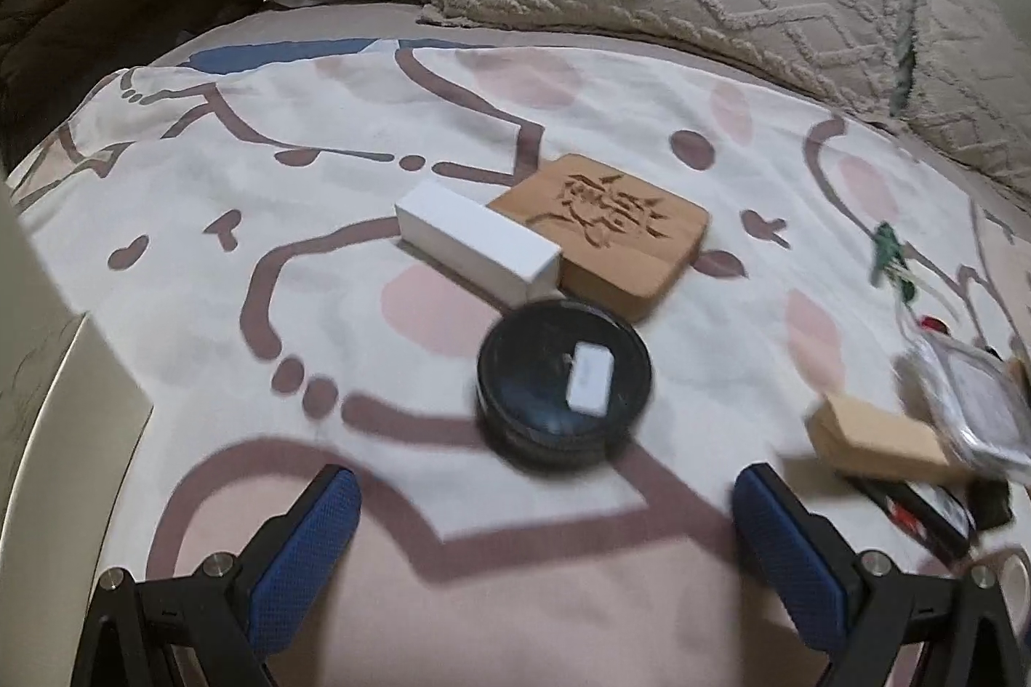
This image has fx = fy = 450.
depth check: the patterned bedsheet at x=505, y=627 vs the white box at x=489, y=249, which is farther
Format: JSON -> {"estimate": "white box"}
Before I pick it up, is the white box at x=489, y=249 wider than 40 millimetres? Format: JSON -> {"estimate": false}
